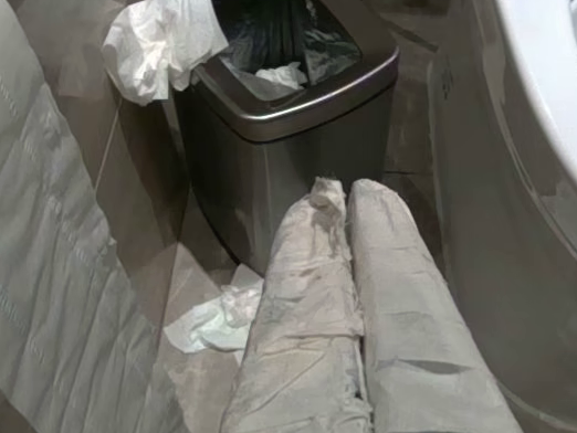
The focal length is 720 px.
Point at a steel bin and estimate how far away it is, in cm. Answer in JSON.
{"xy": [285, 108], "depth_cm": 62.8}
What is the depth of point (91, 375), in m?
0.35
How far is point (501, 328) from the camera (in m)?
0.79
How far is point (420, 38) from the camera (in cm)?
114.1
